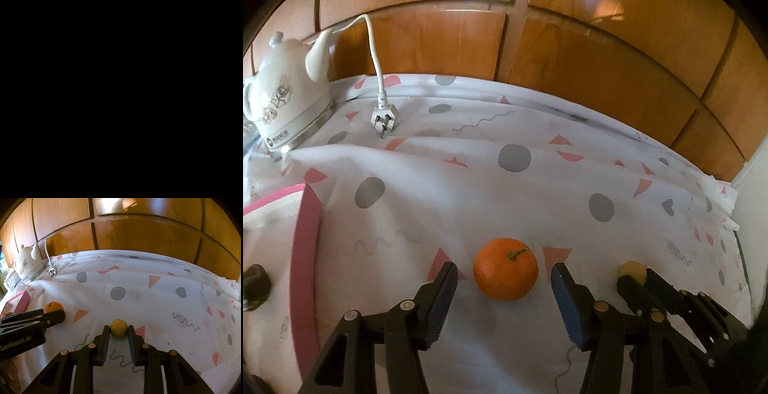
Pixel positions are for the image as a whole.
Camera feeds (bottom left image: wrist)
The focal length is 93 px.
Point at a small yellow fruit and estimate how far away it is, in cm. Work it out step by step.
Position in the image: (118, 330)
Edge pixels: (118, 318), (118, 339)
Size in pixels = 339 - 318 = 21 px
Real size: about 2.7 cm
Depth = focal length * real size / size in pixels = 93 * 2.7 / 21 = 12.0 cm
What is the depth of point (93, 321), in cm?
14.1
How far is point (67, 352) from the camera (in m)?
0.064
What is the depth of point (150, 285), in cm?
17.7
